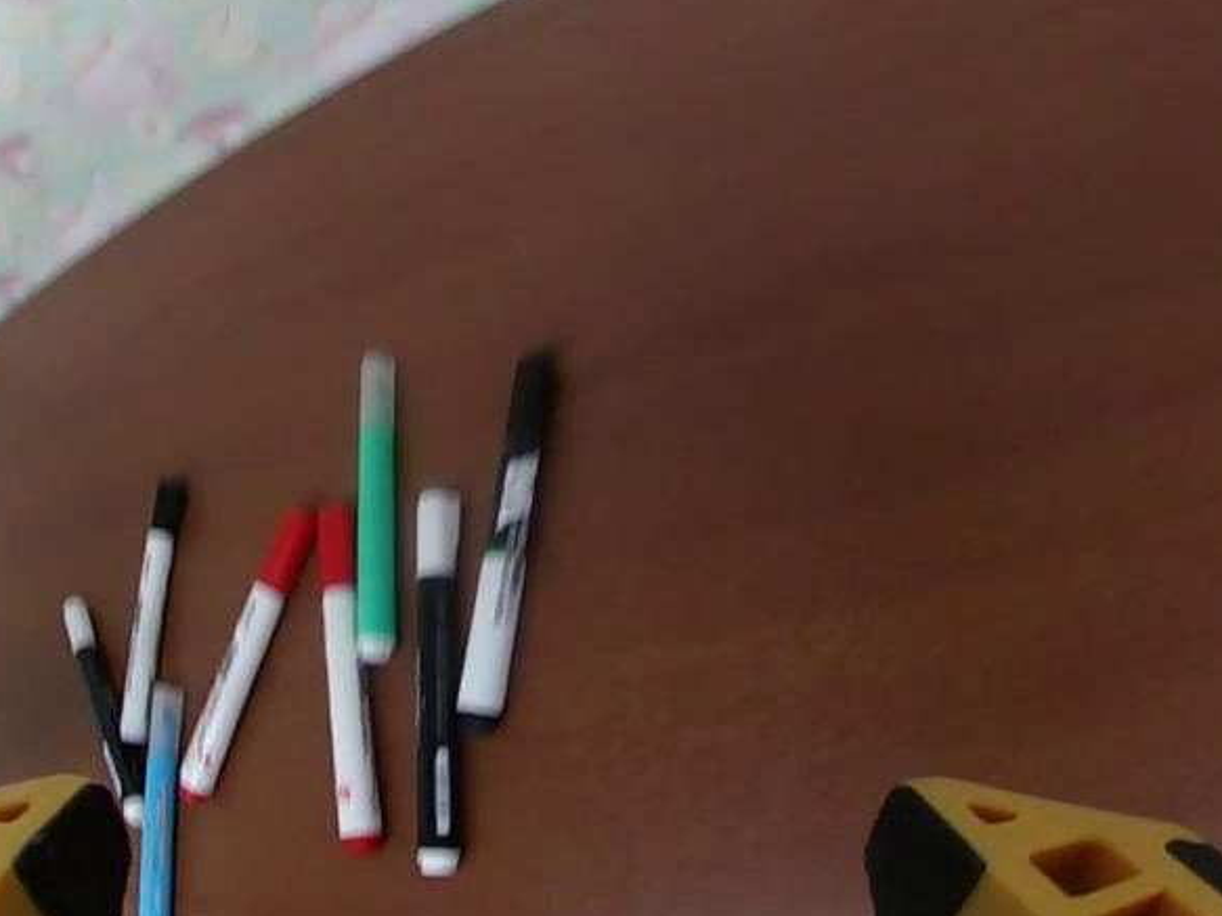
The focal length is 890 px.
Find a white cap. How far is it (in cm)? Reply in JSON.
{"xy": [441, 506], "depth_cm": 34.3}
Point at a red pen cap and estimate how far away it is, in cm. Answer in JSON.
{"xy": [336, 529], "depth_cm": 36.4}
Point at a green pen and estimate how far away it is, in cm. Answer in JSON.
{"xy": [376, 405], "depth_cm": 38.4}
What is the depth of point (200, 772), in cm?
34.8
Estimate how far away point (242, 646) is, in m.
0.36
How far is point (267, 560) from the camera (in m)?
0.38
